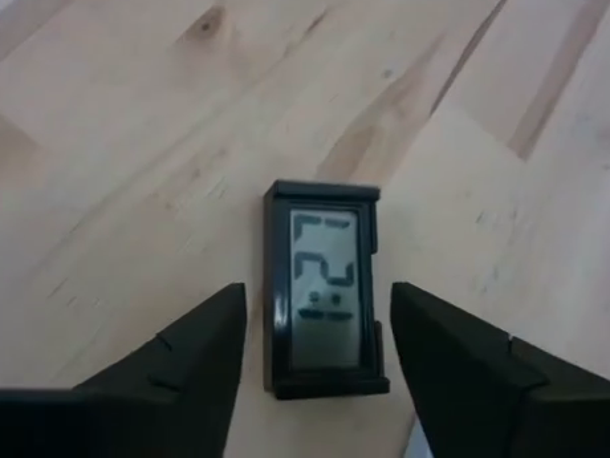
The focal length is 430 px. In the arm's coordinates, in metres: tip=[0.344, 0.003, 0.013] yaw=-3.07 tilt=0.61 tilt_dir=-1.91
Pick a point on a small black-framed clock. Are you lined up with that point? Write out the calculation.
Small black-framed clock: pixel (326, 288)
Going straight down, the gripper lands at: (300, 300)
Error right in the picture: about 0.008 m
Error up in the picture: about 0.003 m
Picture right, in the arm's axes = (cos(yaw), sin(yaw)) = (cos(-3.07), sin(-3.07)) = (-0.997, -0.072)
Picture up, in the arm's axes = (-sin(yaw), cos(yaw)) = (0.072, -0.997)
Move = error right * picture right + error up * picture up = 0.008 * (-0.997, -0.072) + 0.003 * (0.072, -0.997) = (-0.008, -0.004) m
Target = tip + move = (0.344, 0.003) + (-0.008, -0.004) = (0.336, -0.001) m
Distance to move = sqrt((-0.008)^2 + (-0.004)^2) = 0.009 m
Lined up (within 0.02 m)? 0.009 < 0.02, so yes
